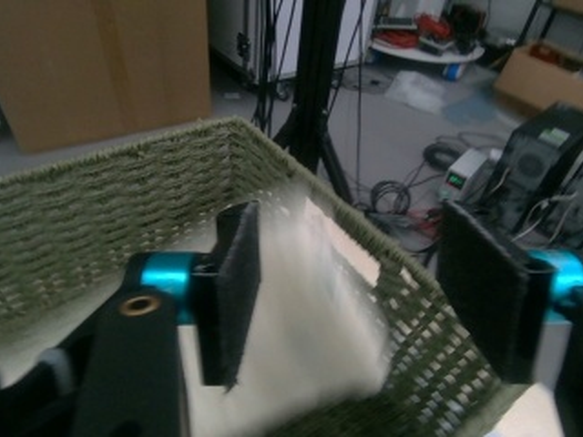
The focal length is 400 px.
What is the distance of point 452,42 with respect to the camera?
2.437 meters

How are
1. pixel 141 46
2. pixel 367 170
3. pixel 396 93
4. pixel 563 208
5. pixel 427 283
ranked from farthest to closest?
pixel 396 93 > pixel 367 170 > pixel 141 46 > pixel 563 208 > pixel 427 283

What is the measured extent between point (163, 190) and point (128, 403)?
0.278 m

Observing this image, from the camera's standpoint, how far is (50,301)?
30.6 cm

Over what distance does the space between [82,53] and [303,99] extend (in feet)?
2.585

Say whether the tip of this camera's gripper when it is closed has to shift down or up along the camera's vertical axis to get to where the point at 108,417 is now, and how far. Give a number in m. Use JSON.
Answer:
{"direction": "down", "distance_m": 0.016}

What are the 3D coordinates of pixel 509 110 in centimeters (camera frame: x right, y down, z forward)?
(126.0, -62.8, 222.3)

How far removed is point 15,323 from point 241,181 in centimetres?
19.5

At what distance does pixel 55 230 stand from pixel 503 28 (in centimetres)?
313.4

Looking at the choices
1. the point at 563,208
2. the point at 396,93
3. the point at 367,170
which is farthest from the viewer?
the point at 396,93

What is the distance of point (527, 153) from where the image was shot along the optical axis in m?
1.250

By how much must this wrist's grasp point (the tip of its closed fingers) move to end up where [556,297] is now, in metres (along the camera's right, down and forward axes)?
(0.034, 0.008, -0.043)

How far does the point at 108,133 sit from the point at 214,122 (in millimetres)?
1480

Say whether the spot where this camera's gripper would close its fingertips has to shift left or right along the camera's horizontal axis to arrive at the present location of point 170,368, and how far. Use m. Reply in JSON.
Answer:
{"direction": "left", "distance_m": 0.030}

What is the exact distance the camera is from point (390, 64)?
2553mm

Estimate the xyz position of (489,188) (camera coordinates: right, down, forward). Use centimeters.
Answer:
(71.2, -10.8, 139.1)

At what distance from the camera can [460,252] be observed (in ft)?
0.300

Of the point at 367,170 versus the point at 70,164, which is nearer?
the point at 70,164

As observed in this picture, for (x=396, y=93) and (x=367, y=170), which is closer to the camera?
(x=367, y=170)

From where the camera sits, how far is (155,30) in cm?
146.6

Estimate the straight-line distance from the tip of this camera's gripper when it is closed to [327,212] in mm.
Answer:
140

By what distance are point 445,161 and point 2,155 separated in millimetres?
1716

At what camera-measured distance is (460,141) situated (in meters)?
1.917

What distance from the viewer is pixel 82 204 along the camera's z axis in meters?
0.277

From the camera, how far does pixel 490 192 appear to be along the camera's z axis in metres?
1.389

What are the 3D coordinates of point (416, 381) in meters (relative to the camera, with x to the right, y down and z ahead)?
(0.073, 0.096, 0.229)

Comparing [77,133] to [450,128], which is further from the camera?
[450,128]
